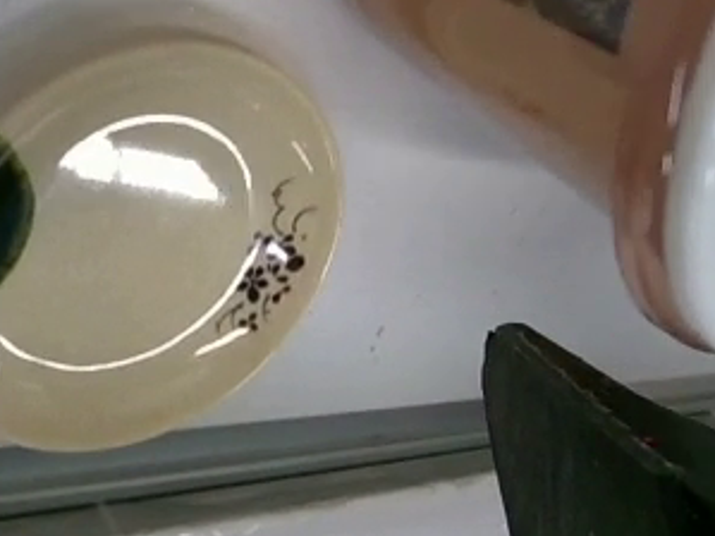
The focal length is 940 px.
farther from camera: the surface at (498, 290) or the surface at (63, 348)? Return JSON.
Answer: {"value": "surface at (498, 290)"}
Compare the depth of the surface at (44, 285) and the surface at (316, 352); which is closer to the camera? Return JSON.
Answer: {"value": "surface at (44, 285)"}
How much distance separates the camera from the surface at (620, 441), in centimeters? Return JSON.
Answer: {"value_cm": 9.5}
